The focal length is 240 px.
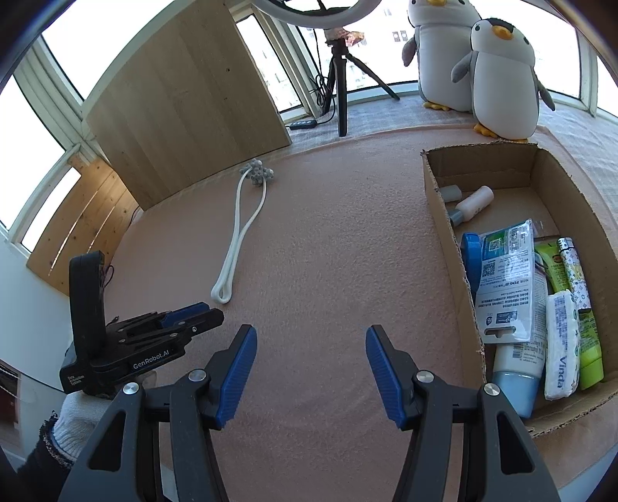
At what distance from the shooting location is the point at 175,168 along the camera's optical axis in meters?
0.510

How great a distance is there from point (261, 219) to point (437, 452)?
341 mm

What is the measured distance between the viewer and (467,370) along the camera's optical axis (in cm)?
13.6

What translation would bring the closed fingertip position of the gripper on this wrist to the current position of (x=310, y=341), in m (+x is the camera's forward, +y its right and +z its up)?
(0.090, -0.001, -0.033)

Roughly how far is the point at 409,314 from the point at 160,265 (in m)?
0.439

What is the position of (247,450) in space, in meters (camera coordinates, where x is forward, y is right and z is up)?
(0.178, -0.062, -0.179)

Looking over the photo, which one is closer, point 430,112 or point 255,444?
point 255,444

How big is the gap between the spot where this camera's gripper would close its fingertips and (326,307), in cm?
10.3

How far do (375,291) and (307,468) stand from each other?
0.178m

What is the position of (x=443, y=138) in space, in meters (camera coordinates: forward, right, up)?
(0.295, 0.212, 0.206)

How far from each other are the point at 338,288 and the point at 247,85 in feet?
1.364

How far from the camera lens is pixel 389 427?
152 mm

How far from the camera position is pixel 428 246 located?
220 millimetres

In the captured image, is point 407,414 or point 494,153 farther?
point 494,153

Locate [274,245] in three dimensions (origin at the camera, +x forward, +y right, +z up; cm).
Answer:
(30.3, -4.6, 2.9)

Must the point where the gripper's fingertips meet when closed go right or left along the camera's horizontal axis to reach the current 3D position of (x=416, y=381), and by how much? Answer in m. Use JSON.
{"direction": "right", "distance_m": 0.036}

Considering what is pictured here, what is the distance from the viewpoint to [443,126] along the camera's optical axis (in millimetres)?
306

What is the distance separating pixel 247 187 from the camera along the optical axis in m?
0.412

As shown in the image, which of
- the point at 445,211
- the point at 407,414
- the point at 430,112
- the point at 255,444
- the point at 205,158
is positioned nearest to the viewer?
the point at 407,414

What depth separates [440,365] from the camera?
0.163 metres

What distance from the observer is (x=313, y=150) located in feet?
1.292

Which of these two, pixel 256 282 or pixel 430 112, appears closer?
pixel 256 282

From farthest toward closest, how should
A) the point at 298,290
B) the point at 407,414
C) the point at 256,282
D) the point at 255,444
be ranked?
the point at 256,282 → the point at 298,290 → the point at 255,444 → the point at 407,414

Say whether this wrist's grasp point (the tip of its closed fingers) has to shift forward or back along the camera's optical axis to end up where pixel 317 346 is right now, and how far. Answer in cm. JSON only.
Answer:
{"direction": "forward", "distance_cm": 8.4}

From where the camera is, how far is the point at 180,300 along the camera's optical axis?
32.5 cm

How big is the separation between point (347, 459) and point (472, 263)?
0.184m

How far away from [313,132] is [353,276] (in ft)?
1.161
